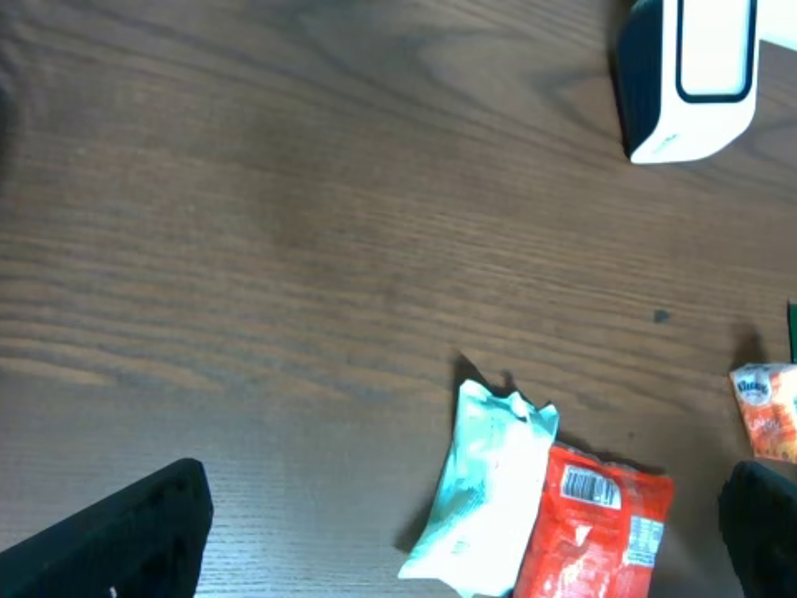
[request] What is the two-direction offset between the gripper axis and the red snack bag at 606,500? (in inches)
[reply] It's 3.9 in right and 8.3 in down in the gripper's frame.
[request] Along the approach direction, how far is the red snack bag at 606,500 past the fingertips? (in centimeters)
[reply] About 19.7 cm along the axis.
